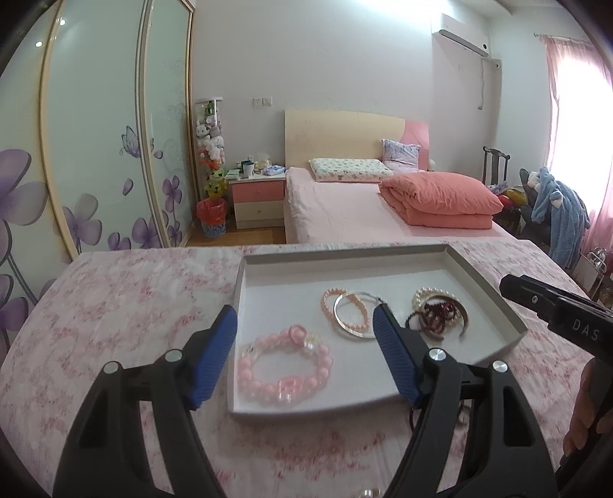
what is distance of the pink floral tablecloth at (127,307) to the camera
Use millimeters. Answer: 248 mm
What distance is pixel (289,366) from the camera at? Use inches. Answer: 7.9 in
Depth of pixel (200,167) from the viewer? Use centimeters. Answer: 189.4 cm
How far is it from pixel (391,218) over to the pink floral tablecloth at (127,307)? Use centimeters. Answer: 125.2 cm
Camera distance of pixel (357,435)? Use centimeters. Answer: 14.3 cm
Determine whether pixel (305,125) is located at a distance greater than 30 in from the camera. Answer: yes
